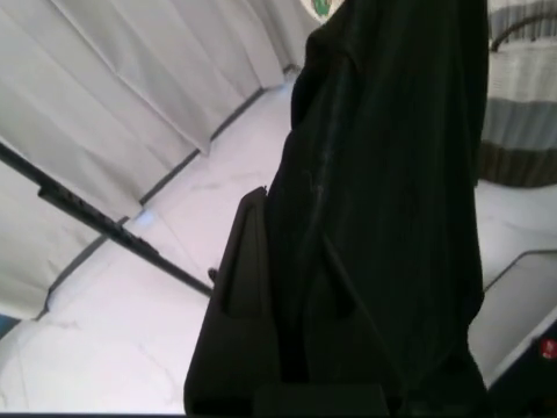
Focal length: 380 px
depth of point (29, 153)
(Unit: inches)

46.2 in

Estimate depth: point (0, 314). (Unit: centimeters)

131.6 cm

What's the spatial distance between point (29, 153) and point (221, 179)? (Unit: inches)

26.7 in

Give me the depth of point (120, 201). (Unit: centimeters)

146.9 cm

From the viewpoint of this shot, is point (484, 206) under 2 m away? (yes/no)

Yes

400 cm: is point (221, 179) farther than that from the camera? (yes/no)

No

